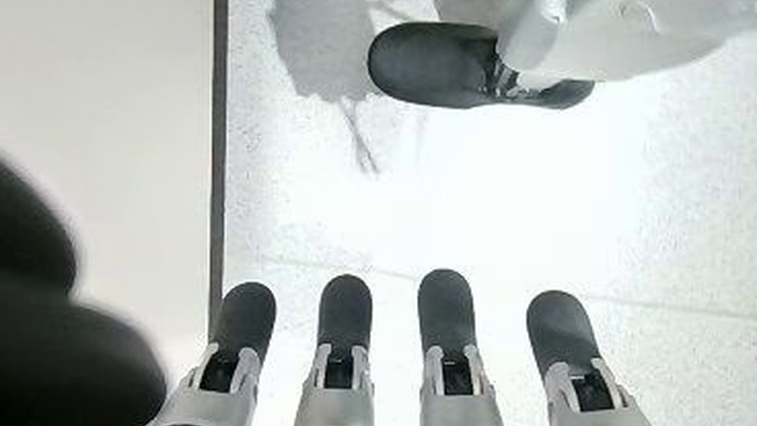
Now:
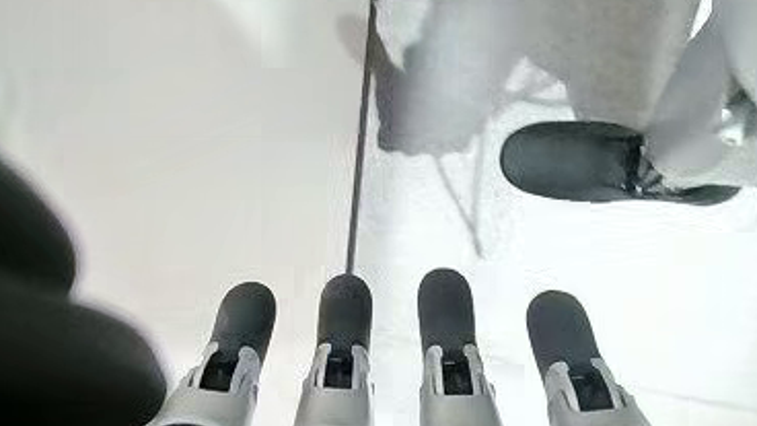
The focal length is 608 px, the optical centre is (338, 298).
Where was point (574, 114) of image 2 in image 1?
[438, 15]
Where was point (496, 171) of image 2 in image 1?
[365, 77]
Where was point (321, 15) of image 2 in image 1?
out of view
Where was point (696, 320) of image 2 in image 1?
[556, 218]
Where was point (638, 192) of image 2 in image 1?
[498, 95]
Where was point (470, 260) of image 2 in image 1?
[346, 172]
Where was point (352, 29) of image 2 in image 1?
out of view
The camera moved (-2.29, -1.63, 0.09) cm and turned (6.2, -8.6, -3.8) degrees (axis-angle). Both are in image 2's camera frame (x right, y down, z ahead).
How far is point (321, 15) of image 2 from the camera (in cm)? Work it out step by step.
Same point in image 1: out of view, so can't triangulate
Depth ≈ 38.5 cm
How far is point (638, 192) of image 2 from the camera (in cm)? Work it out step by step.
Same point in image 1: (498, 95)
Lens distortion: small
Without the rotation = (498, 95) rotated by (-6.2, 8.6, 3.8) degrees = (606, 171)
Shift in x = 606 - 638 = -32 px
Pixels from centre = 606 - 338 = 268 px
Depth = (focal length * move right - pixels from centre * move ahead) / shift = (608 * (-2.29) - 268 * 0.09) / (-32) = (-1392.32 - 24.12) / (-32) = -1416.44 / (-32) = 44.3 cm
